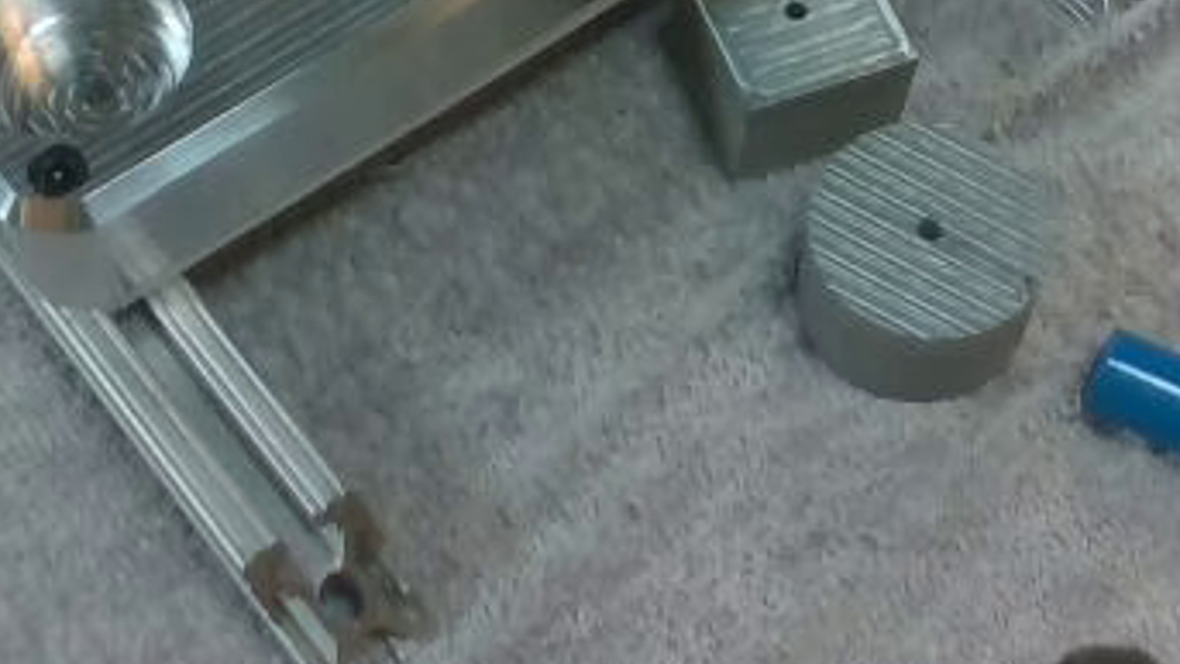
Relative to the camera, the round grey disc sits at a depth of 39.5 cm.
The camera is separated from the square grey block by 41.8 cm.
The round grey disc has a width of 4.5 cm.
